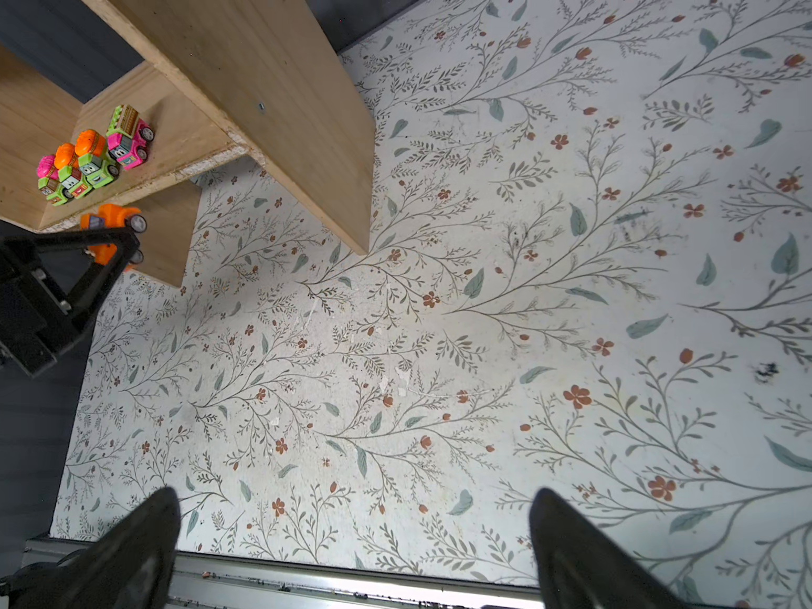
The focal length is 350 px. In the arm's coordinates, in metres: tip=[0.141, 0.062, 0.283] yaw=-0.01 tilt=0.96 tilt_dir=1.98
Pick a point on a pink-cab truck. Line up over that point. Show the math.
Pink-cab truck: pixel (130, 135)
Where the gripper would land: (503, 469)
Gap right in the picture ≈ -0.275 m
Gap up in the picture ≈ 0.291 m
Picture right, in the arm's axes = (cos(yaw), sin(yaw)) = (cos(-0.01), sin(-0.01)) = (1.000, -0.010)
Picture up, in the arm's axes = (-sin(yaw), cos(yaw)) = (0.010, 1.000)
Move = gap right × picture right + gap up × picture up = -0.275 × (1.000, -0.010) + 0.291 × (0.010, 1.000) = (-0.272, 0.294) m
New position = tip + move = (0.141, 0.062) + (-0.272, 0.294) = (-0.131, 0.356) m
Distance to move = √((-0.272)² + 0.294²) = 0.401 m
Lined up to begin with (within 0.02 m)? 0.401 ≥ 0.02, so no
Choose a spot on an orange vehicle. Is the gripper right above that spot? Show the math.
Orange vehicle: pixel (113, 216)
Where the gripper would land: (503, 469)
Gap right in the picture ≈ -0.201 m
Gap up in the picture ≈ 0.160 m
Picture right, in the arm's axes = (cos(yaw), sin(yaw)) = (cos(-0.01), sin(-0.01)) = (1.000, -0.010)
Picture up, in the arm's axes = (-sin(yaw), cos(yaw)) = (0.010, 1.000)
Move = gap right × picture right + gap up × picture up = -0.201 × (1.000, -0.010) + 0.160 × (0.010, 1.000) = (-0.199, 0.162) m
New position = tip + move = (0.141, 0.062) + (-0.199, 0.162) = (-0.058, 0.224) m
Distance to move = √((-0.199)² + 0.162²) = 0.257 m
Lined up (within 0.02 m)? 0.257 ≥ 0.02, so no
